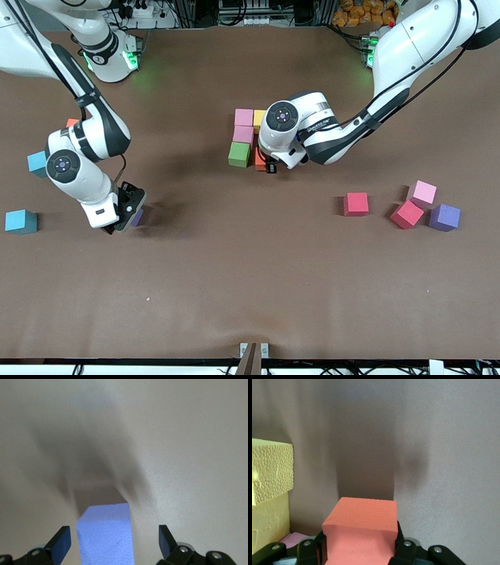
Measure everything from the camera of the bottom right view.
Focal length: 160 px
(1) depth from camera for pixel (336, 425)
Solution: Approximately 18.6 cm
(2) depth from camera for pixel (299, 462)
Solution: Approximately 20.3 cm
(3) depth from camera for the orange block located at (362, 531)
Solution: Approximately 12.0 cm
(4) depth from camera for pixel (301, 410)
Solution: Approximately 19.0 cm
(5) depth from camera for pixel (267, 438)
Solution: Approximately 20.4 cm
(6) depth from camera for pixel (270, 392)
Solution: Approximately 19.2 cm
